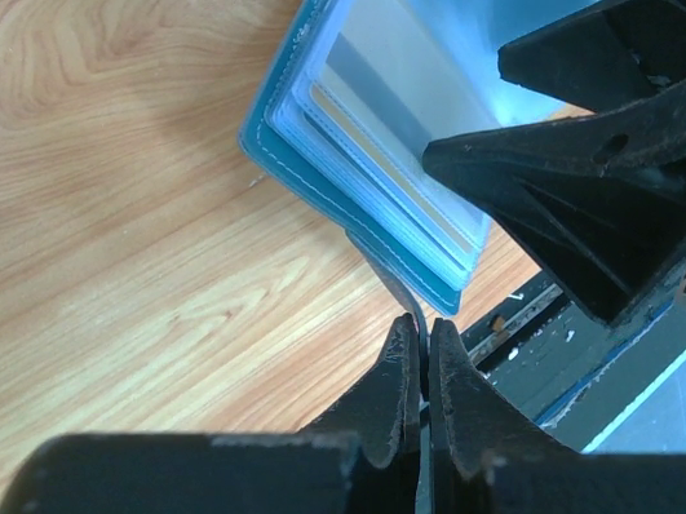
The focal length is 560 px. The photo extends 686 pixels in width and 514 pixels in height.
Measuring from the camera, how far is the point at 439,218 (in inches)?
7.56

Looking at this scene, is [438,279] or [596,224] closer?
[596,224]

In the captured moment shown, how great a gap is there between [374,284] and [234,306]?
0.057 meters

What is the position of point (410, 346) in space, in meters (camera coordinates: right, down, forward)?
(0.014, 0.019, 0.116)

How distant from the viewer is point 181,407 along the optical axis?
215 mm

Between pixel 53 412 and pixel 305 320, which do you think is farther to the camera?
pixel 305 320

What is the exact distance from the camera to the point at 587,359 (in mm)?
322

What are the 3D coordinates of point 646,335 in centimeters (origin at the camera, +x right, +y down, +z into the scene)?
(19.9, 5.1, 34.0)

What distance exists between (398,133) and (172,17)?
73mm

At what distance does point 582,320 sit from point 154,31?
25.7 cm

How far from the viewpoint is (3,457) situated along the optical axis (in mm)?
194

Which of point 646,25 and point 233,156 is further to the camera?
point 233,156

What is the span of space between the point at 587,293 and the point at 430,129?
77 mm

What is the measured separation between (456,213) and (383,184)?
3.6cm

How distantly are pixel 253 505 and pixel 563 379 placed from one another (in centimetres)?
32.0

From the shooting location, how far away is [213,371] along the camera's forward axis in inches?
8.50

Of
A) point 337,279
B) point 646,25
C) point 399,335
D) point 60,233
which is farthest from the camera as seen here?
point 337,279

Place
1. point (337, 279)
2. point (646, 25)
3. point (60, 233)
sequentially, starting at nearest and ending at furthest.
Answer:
1. point (646, 25)
2. point (60, 233)
3. point (337, 279)

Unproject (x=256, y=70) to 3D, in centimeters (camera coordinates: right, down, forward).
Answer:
(-2.7, -6.0, 18.5)

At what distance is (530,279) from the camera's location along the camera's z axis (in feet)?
0.925

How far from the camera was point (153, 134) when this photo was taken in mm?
179

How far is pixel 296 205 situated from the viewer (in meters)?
0.208

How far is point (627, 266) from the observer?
138 millimetres
